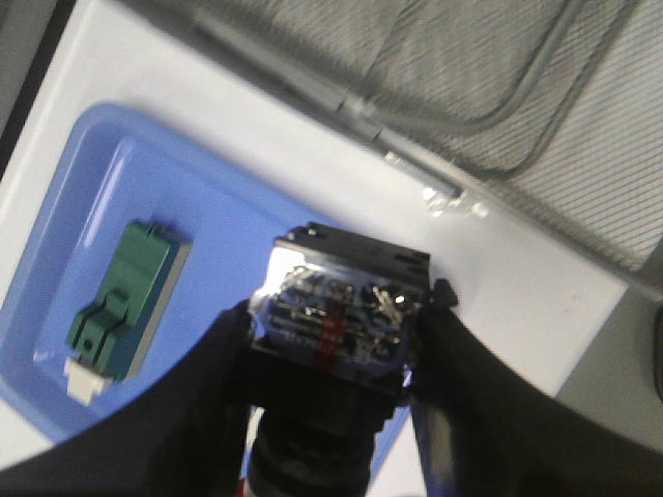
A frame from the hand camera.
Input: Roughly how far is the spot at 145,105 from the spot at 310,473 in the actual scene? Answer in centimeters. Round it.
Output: 38 cm
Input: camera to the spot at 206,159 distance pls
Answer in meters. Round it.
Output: 0.37 m
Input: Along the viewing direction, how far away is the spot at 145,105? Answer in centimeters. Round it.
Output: 42 cm
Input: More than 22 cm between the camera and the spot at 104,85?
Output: yes
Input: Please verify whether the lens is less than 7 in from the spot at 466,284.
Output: no
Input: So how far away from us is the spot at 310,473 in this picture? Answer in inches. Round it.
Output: 4 in
